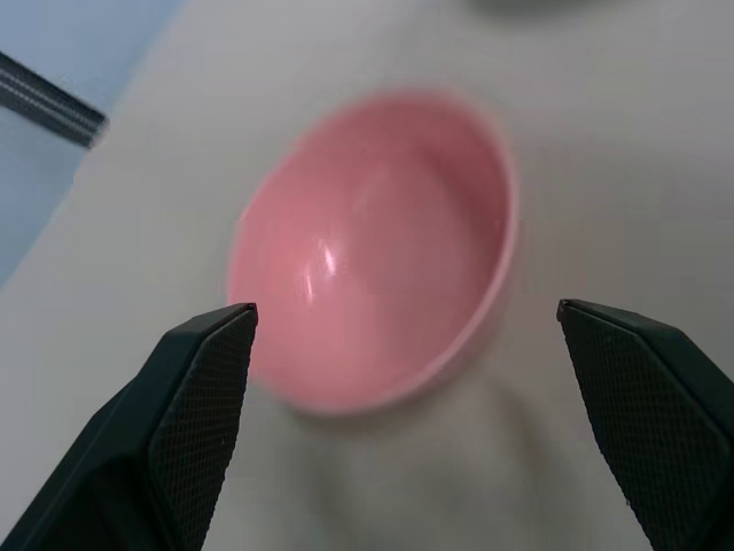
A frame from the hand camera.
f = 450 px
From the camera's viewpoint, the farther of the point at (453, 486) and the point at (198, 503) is the point at (453, 486).
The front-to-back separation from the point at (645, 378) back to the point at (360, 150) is 15.8 cm.
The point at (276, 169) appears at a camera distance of 23.0 cm.
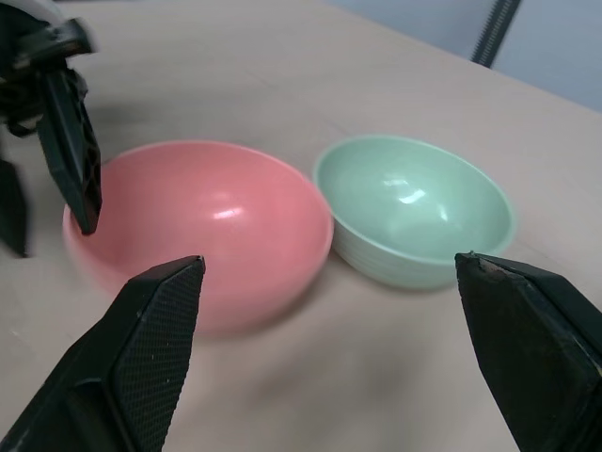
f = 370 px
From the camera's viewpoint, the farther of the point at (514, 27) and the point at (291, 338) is the point at (514, 27).
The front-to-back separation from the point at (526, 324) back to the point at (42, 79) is 9.8 cm.
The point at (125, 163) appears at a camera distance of 21.1 cm.
